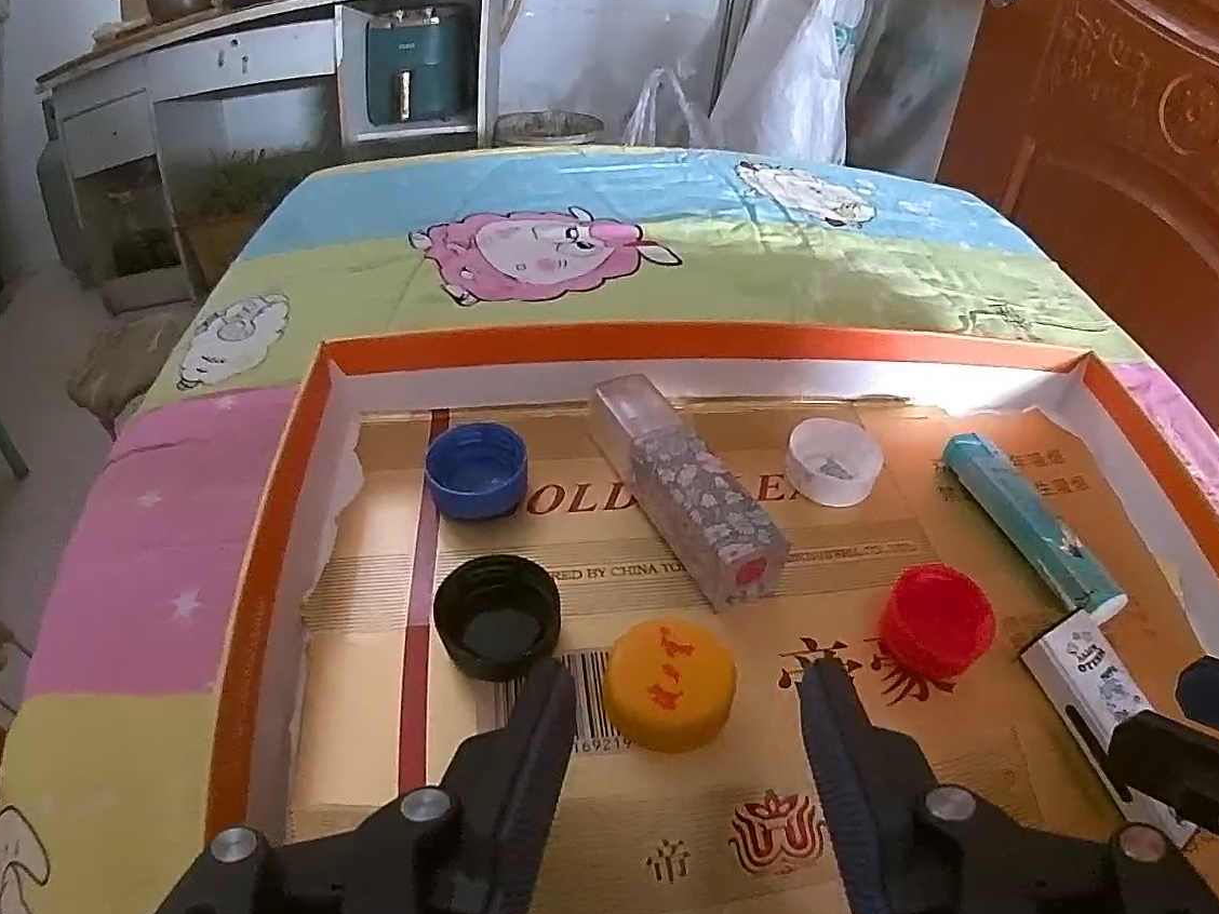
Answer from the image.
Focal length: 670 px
compared to the red cap at (936, 626), is the cartoon sheep cloth at (485, 255) farther from or closer to the camera?
Farther
Is the cartoon sheep cloth at (485, 255) a place that the yellow bottle cap at (672, 674) reaches by moving closer to the camera or farther from the camera?
Farther
Horizontally in the image, is the red cap at (936, 626) on the left or the right of the blue cap at (480, 469)?
Right
